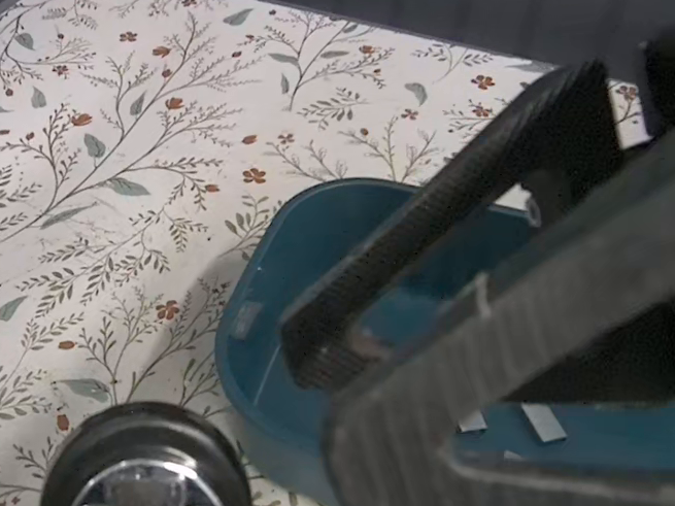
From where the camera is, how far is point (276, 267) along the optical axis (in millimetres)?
376

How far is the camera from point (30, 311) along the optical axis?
0.39 meters

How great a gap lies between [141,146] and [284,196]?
117 millimetres

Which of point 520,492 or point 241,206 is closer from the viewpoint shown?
point 520,492

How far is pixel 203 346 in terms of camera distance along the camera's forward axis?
39.3 cm

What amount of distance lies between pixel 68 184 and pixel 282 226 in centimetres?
19.3

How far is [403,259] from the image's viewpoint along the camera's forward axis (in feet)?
0.50

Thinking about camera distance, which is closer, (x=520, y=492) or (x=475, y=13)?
(x=520, y=492)

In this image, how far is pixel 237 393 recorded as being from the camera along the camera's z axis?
29.6cm

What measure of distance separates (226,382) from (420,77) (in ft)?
1.18

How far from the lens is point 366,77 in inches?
23.25

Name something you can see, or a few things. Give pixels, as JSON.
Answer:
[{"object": "staples", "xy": [541, 422]}, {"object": "teal tray", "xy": [258, 349]}]

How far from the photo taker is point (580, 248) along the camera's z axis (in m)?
0.09

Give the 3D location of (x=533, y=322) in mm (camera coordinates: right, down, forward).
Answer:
(21, 8, 91)

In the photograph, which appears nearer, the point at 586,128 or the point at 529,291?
the point at 529,291

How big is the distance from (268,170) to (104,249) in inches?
5.15

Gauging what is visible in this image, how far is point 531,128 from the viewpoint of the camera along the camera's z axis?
0.504ft

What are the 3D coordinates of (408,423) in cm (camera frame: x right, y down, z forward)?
(0.8, 2.1, 9.3)
